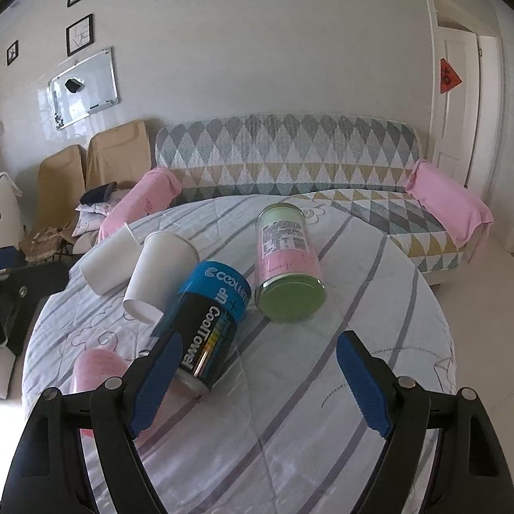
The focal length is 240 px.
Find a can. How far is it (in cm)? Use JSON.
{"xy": [290, 286], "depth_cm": 20.6}
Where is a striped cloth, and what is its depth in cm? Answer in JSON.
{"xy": [278, 438], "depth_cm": 15.3}
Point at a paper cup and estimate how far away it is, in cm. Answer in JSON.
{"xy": [169, 259], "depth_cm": 24.2}
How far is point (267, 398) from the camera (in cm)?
18.1
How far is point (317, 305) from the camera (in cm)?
22.4
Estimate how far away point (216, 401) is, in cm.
18.1
